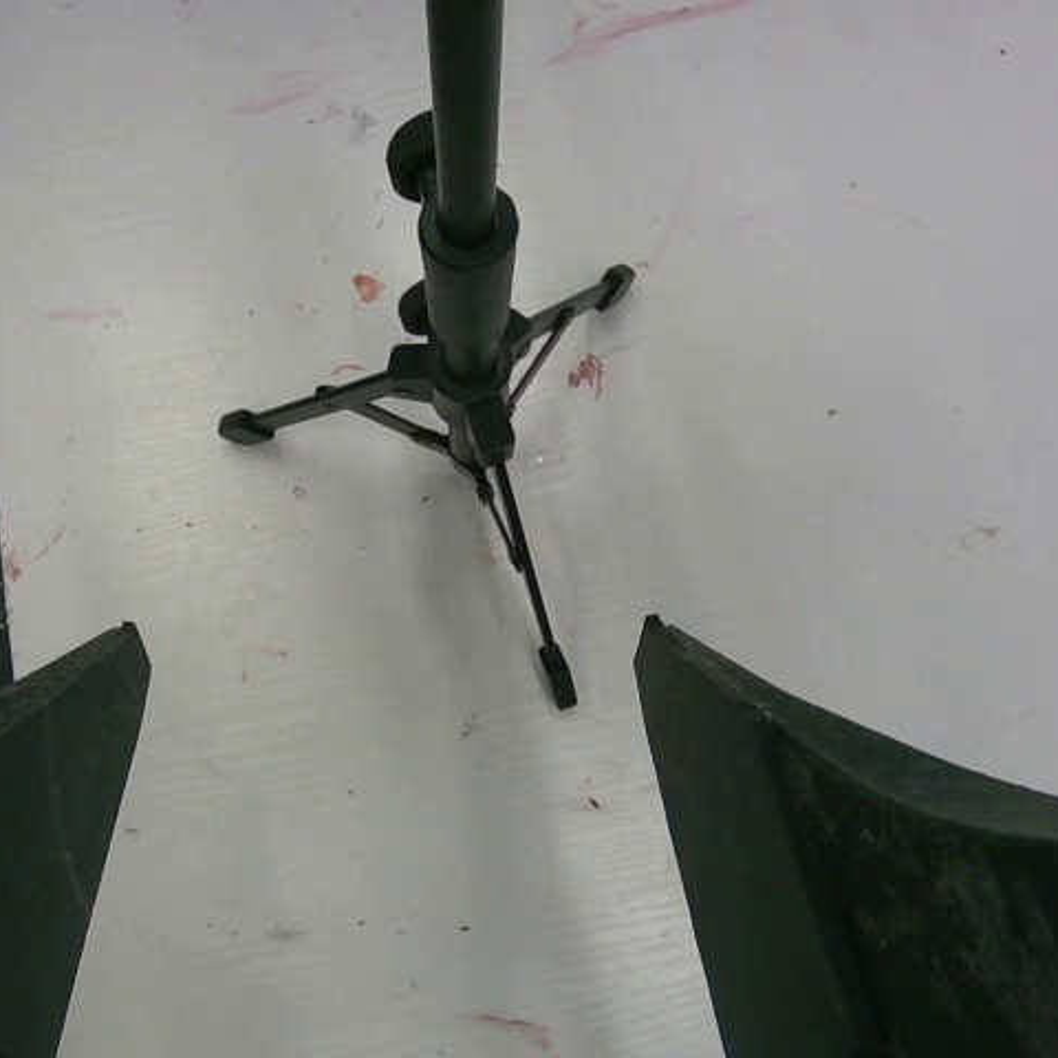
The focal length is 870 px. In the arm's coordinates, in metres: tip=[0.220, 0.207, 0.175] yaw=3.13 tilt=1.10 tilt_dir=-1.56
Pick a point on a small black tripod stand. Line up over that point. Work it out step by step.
Small black tripod stand: at (441, 155)
Where the gripper would land: (430, 691)
Gap right in the image ~ 0.011 m
Gap up in the image ~ 0.076 m
Image right, in the arm's axes = (cos(yaw), sin(yaw)) = (cos(3.13), sin(3.13)) = (-1.000, 0.012)
Image up, in the arm's axes = (-sin(yaw), cos(yaw)) = (-0.012, -1.000)
Move = gap right * image right + gap up * image up = 0.011 * (-1.000, 0.012) + 0.076 * (-0.012, -1.000) = (-0.012, -0.076) m
Target = tip + move = (0.220, 0.207) + (-0.012, -0.076) = (0.208, 0.131) m
Length of the move = sqrt((-0.012)**2 + (-0.076)**2) = 0.077 m
Lined up to begin with (within 0.02 m)? 0.077 >= 0.02, so no
